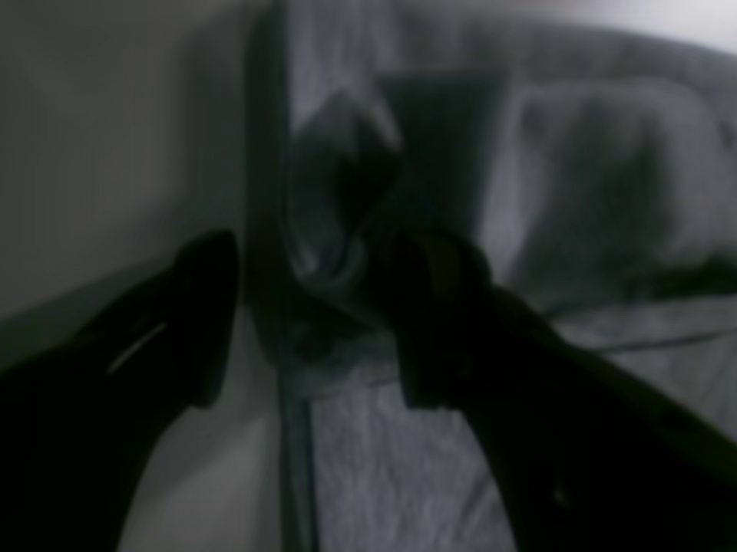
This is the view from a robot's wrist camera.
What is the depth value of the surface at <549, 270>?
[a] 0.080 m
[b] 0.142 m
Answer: b
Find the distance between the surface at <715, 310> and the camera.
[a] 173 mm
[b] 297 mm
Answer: a
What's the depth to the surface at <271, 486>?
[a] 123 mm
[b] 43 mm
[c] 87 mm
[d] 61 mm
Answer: a
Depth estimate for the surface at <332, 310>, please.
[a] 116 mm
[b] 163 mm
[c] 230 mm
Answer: a
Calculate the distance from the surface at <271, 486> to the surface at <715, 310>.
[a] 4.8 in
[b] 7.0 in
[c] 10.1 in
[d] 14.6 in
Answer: b
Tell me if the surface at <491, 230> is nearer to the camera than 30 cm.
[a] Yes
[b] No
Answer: a
